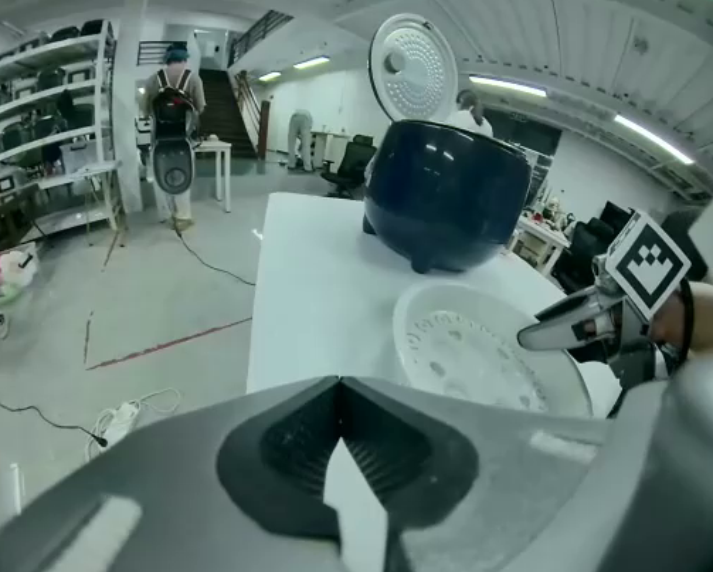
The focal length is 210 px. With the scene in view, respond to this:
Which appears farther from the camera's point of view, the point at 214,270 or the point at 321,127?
the point at 321,127

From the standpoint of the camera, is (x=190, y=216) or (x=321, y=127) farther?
(x=321, y=127)

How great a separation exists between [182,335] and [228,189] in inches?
70.52

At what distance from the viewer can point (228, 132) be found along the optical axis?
356.5 centimetres

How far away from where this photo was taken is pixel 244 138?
382.4 centimetres

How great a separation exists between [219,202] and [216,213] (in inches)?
15.21

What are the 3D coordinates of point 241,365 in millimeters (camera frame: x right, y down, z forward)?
(-510, 368, 864)

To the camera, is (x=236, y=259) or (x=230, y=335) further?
(x=236, y=259)

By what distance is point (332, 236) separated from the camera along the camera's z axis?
0.38m

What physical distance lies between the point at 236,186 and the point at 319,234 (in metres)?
3.15

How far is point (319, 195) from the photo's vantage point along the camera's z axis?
324.6cm

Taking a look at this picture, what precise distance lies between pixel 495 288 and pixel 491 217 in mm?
153

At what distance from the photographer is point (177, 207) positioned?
1524 millimetres

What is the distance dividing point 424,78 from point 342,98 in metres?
4.46

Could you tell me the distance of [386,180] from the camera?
1.010 feet

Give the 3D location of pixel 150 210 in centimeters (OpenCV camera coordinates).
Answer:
(-233.8, -83.6, 173.2)

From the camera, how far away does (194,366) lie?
778mm

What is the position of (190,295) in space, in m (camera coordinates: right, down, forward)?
(-0.990, 0.074, 1.075)

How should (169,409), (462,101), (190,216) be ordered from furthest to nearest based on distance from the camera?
(190,216)
(462,101)
(169,409)

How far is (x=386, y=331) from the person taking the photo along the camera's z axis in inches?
8.57

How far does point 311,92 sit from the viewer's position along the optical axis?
369.6cm

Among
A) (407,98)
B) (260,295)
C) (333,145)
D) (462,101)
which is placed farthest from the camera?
(333,145)

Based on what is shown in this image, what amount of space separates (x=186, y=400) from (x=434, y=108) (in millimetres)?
1262
